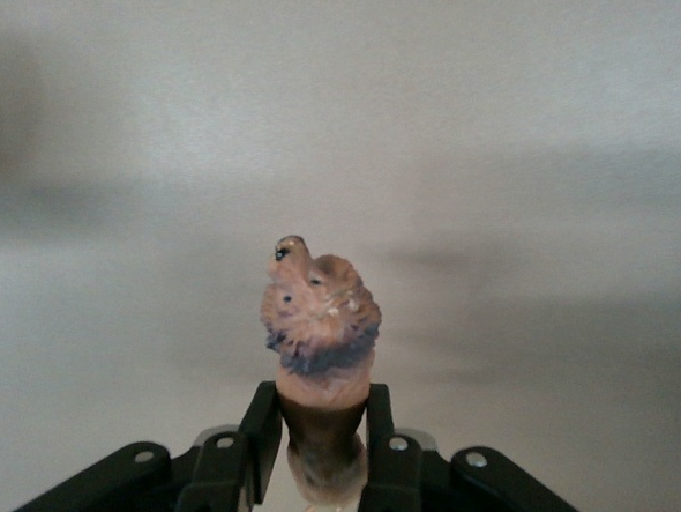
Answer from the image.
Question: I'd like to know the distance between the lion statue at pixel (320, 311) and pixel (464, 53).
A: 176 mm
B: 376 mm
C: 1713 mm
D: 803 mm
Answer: A: 176 mm

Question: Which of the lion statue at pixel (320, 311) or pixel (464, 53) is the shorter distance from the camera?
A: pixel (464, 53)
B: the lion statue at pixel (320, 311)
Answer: B: the lion statue at pixel (320, 311)

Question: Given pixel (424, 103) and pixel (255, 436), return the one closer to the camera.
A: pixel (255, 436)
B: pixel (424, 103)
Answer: A: pixel (255, 436)

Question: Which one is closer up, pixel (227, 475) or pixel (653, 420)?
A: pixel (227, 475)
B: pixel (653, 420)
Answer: A: pixel (227, 475)

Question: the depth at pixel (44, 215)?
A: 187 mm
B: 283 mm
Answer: B: 283 mm

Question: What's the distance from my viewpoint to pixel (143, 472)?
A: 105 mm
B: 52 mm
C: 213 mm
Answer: A: 105 mm

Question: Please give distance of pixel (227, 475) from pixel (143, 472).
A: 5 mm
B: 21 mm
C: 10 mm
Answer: B: 21 mm

